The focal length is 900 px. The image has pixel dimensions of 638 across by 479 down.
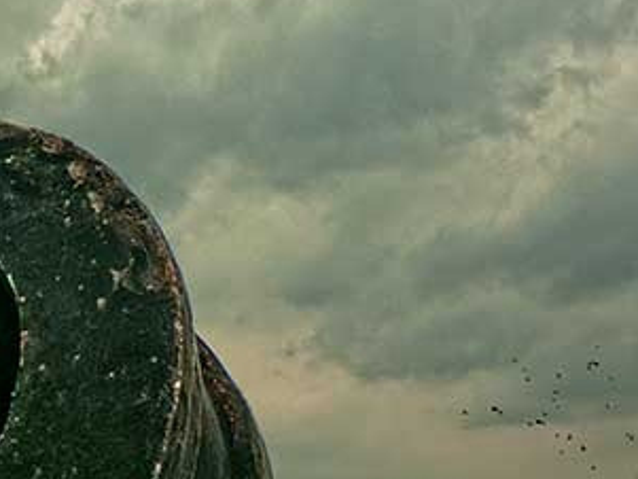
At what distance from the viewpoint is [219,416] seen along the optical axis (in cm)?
195

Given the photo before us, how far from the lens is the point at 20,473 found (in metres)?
1.29

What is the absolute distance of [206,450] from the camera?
164 centimetres

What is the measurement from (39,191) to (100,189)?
106 mm

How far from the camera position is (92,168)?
5.41ft

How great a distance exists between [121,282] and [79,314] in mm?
86

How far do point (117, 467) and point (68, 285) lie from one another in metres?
0.35

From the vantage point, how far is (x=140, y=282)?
1.47 metres

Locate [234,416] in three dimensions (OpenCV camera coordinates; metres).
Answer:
(-0.19, 0.38, 1.95)

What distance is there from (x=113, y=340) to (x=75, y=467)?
204 mm

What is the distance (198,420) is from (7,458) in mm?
298

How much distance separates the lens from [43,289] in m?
1.48

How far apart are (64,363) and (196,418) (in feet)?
0.73

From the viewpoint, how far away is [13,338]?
1736mm

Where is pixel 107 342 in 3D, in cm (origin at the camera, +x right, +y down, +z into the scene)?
(-33, 16, 139)

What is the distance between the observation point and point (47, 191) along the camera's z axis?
1587 millimetres

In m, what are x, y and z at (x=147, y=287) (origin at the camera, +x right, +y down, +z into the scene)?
(-0.28, 0.08, 1.47)

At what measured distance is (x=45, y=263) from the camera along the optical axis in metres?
1.50
